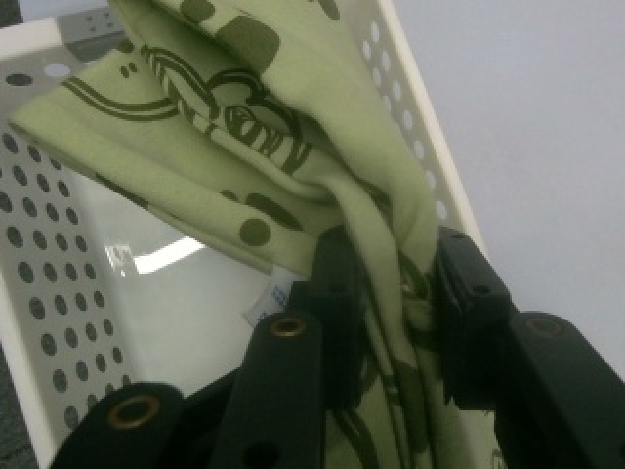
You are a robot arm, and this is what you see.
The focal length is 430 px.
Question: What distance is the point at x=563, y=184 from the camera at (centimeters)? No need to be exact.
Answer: The camera is separated from the point at x=563, y=184 by 25 cm.

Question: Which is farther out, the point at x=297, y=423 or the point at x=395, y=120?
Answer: Between the point at x=297, y=423 and the point at x=395, y=120, the object deeper in the scene is the point at x=395, y=120.

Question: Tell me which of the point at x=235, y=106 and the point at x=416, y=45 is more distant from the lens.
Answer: Checking the point at x=235, y=106 against the point at x=416, y=45, the farther from the camera turns out to be the point at x=416, y=45.

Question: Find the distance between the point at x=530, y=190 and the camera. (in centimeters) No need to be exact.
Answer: The point at x=530, y=190 sits 25 cm from the camera.

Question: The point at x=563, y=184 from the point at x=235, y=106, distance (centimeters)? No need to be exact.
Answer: The estimated distance from the point at x=235, y=106 to the point at x=563, y=184 is 23 cm.

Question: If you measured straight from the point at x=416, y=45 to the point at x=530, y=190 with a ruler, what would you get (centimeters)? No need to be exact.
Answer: distance from the point at x=416, y=45 to the point at x=530, y=190 is roughly 11 cm

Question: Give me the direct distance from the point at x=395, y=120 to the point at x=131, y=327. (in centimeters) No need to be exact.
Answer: The actual distance between the point at x=395, y=120 and the point at x=131, y=327 is close to 17 cm.

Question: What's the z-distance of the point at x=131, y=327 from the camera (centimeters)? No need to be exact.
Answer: Judging by eye, the point at x=131, y=327 is 23 cm from the camera.

